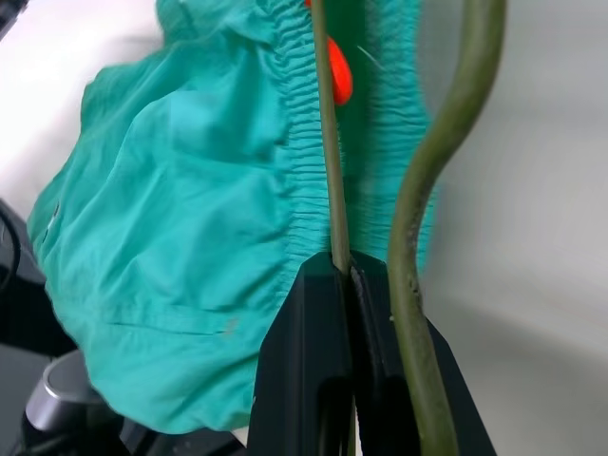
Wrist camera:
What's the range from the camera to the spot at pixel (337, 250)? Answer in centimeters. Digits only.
8.4
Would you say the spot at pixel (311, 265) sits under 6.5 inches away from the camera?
yes
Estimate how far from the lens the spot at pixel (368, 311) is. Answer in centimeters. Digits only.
6.6
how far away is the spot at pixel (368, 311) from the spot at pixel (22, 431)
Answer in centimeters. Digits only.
46.8
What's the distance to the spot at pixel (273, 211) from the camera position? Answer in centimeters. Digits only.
12.0
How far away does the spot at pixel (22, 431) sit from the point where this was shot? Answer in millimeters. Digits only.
376
